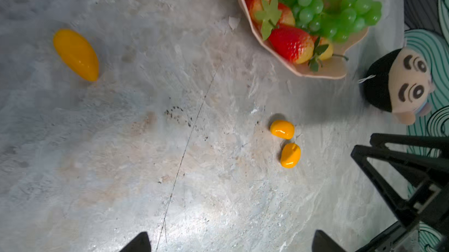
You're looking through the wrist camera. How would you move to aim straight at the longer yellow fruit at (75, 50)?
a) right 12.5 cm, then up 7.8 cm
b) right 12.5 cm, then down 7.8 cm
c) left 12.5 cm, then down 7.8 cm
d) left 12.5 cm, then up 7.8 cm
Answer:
d)
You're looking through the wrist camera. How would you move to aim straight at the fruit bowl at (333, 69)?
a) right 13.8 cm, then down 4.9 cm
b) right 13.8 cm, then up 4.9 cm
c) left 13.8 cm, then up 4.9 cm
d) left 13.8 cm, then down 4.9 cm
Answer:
b)
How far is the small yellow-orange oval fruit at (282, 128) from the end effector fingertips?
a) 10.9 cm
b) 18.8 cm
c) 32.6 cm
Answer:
b)
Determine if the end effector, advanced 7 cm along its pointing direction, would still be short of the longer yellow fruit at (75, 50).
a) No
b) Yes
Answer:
b)
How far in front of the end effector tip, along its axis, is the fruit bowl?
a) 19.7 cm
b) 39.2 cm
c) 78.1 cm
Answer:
a)
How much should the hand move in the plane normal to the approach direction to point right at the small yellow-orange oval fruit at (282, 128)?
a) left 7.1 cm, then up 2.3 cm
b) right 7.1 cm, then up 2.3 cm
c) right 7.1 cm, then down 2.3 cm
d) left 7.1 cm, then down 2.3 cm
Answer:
c)
